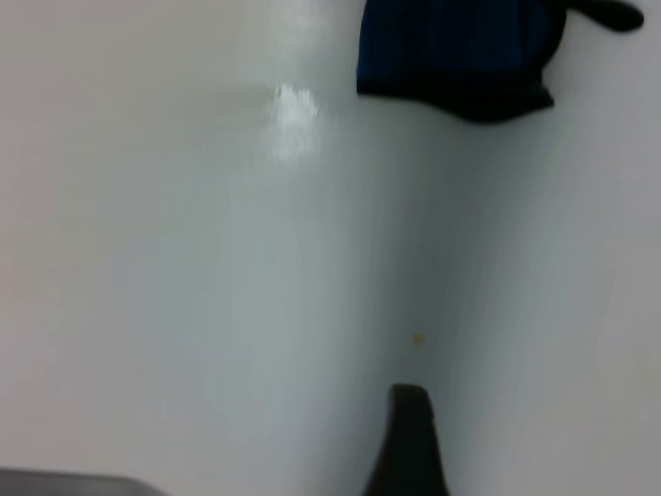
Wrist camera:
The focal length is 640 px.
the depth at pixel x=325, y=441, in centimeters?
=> Around 40.2 centimeters
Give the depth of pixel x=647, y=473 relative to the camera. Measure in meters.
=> Around 0.418 meters
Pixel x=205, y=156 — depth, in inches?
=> Around 13.0 inches
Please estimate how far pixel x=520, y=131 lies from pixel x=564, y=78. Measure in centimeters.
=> Around 3.2 centimeters
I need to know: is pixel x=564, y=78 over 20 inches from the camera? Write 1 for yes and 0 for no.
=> 0
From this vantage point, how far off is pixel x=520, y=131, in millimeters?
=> Around 331 millimeters
